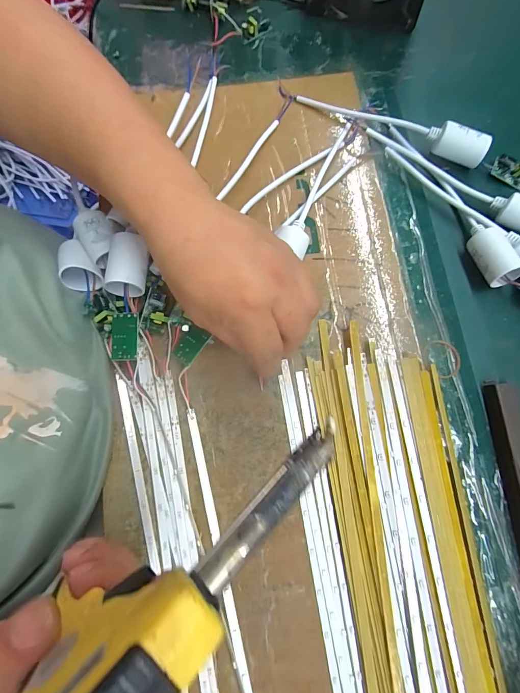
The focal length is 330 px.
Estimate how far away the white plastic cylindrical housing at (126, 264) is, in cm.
24.9
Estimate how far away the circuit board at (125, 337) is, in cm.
25.2
